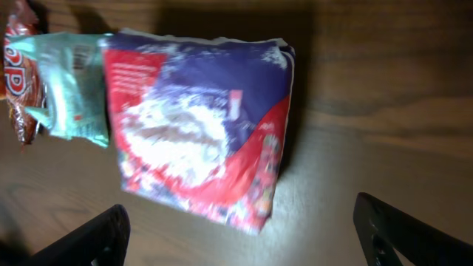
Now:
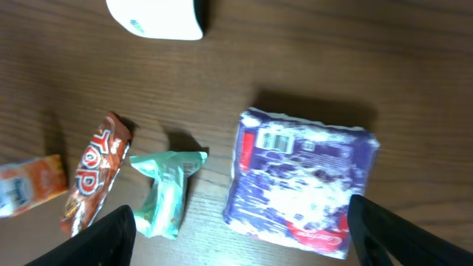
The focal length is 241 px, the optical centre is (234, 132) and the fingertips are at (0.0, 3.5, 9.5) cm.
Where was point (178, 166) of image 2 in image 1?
[66, 47]
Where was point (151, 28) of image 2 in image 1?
out of view
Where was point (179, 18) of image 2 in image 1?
out of view
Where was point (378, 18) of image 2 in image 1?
out of view
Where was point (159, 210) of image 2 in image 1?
[51, 104]
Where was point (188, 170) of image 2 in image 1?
[81, 53]
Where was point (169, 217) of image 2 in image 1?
[69, 114]
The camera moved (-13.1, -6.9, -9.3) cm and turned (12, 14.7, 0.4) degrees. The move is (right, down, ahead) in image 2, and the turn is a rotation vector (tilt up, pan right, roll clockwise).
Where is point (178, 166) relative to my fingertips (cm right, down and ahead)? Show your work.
In image 1: (66, 47)
Lens distortion: small
Without the rotation = (66, 47) rotated by (-12, -14.7, -0.4) degrees = (-34, 88)
Disparity in x = -34 - 178 = -212 px
Pixels from centre = -34 - 234 = -268 px
Depth = (focal length × move right - pixels from centre × move ahead) / disparity = (241 × (-13.1) - (-268) × (-9.3)) / (-212) = (-3157.1 - 2492.4) / (-212) = -5649.5 / (-212) = 26.6 cm
Right of the camera = (x - centre x) × depth / focal length = (178 - 234) × 26.6 / 241 = -6.2 cm
Down from the camera = (y - centre y) × depth / focal length = (166 - 132) × 26.6 / 241 = 3.8 cm
Offset = (right, down, depth) - fingertips = (-6.2, 3.8, 26.6) - (0.0, 3.5, 9.5) = (-6.2, 0.3, 17.1) cm
Between the fingers? no
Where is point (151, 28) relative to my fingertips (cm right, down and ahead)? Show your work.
In image 1: out of view, so can't triangulate
Estimated depth ≈ 24.4 cm
Right of the camera = (x - centre x) × depth / focal length = (151 - 234) × 24.4 / 241 = -8.4 cm
Down from the camera = (y - centre y) × depth / focal length = (28 - 132) × 24.4 / 241 = -10.5 cm
Offset = (right, down, depth) - fingertips = (-8.4, -10.5, 24.4) - (0.0, 3.5, 9.5) = (-8.4, -14.0, 14.9) cm
Between the fingers? no
